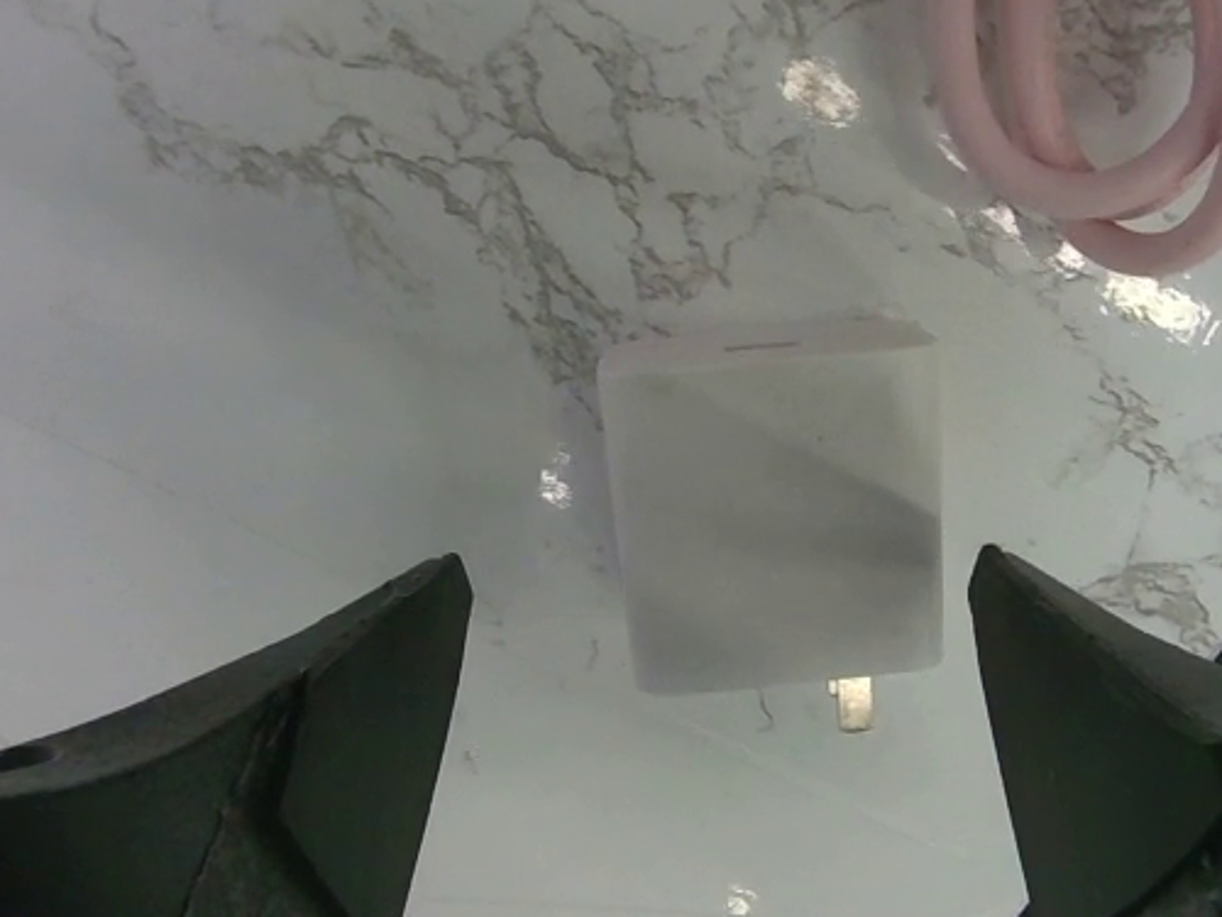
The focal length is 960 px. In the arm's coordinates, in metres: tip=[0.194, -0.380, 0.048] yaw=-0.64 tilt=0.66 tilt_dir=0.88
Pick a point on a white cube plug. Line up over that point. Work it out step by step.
White cube plug: pixel (778, 500)
Where the gripper would land: (716, 571)
Error right in the image ≈ 0.010 m
Error up in the image ≈ 0.012 m
Image right, in the arm's axes = (cos(yaw), sin(yaw)) = (cos(-0.64), sin(-0.64)) = (0.802, -0.597)
Image up, in the arm's axes = (-sin(yaw), cos(yaw)) = (0.597, 0.802)
Move = error right * image right + error up * image up = 0.010 * (0.802, -0.597) + 0.012 * (0.597, 0.802) = (0.015, 0.004) m
New position = tip + move = (0.194, -0.380) + (0.015, 0.004) = (0.209, -0.376) m
Distance to move = sqrt(0.015^2 + 0.004^2) = 0.016 m
Lined up to begin with (within 0.02 m)? 0.016 < 0.02, so yes
